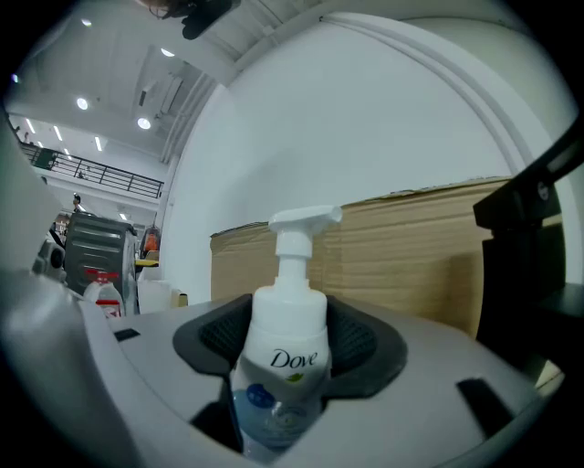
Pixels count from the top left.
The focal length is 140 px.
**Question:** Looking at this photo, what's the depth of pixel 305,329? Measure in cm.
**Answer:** It's about 6.6 centimeters away.

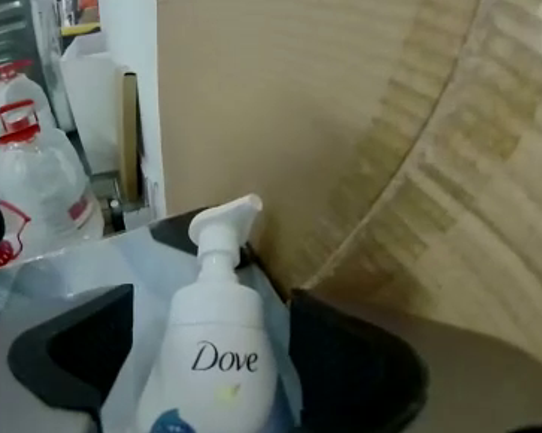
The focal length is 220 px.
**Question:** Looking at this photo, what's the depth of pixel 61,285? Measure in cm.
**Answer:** It's about 10.3 centimeters away.

